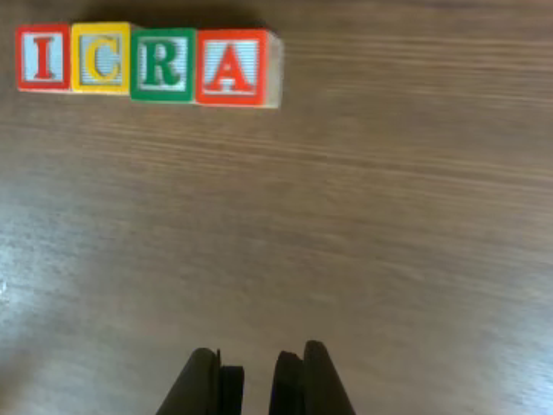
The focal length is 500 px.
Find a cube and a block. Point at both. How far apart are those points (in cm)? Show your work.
Cube: pixel (40, 40), depth ≈ 22.8 cm
Block: pixel (162, 48), depth ≈ 21.0 cm
Difference in the image plane ≈ 5.9 cm
Depth difference = 22.8 - 21.0 = 1.8 cm
Total distance = √(difference in the image plane² + depth difference²) = √(5.9² + 1.8²) = 6.2 cm
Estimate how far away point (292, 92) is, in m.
0.225
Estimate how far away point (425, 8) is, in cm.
20.4
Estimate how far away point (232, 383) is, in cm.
8.3
